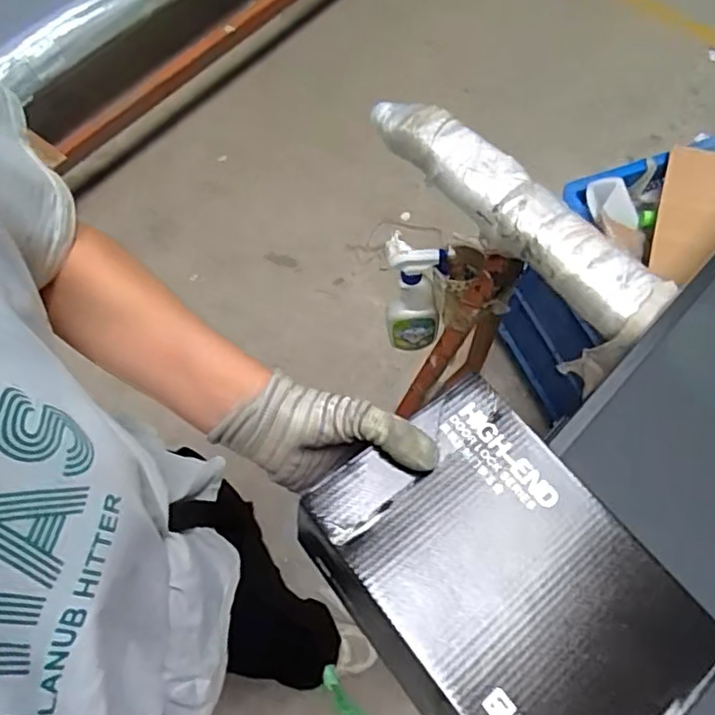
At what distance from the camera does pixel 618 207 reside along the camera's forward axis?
45.67 inches

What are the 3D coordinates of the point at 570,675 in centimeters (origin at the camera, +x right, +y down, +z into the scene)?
(11.8, 17.6, 34.6)

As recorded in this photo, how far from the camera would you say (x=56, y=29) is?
149.0cm

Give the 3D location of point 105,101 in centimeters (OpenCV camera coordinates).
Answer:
(-71.0, -72.0, 173.5)

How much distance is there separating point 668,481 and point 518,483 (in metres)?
0.338

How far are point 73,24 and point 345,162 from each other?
0.814m

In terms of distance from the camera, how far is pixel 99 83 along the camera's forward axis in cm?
173.9

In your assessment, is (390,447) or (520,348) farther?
(520,348)

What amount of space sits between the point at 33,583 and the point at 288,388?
181 mm

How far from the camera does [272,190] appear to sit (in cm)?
178.6

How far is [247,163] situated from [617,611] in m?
1.669

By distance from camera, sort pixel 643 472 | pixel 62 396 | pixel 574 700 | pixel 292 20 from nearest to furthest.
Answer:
pixel 62 396 < pixel 574 700 < pixel 643 472 < pixel 292 20

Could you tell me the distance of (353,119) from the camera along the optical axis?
1.957 meters

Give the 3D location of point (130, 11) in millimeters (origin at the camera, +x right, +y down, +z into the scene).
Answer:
(-572, -872, 1551)

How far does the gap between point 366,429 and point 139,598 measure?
16.3 centimetres

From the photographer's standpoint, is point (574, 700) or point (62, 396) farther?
point (574, 700)

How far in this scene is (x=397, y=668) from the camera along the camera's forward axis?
0.415 m

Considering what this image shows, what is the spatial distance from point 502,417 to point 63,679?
11.28 inches

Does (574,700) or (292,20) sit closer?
(574,700)

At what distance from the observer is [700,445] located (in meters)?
0.652

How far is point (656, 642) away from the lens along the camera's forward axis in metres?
0.363

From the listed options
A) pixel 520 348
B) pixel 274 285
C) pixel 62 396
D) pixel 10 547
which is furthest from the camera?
pixel 274 285

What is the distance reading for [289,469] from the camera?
0.412 meters
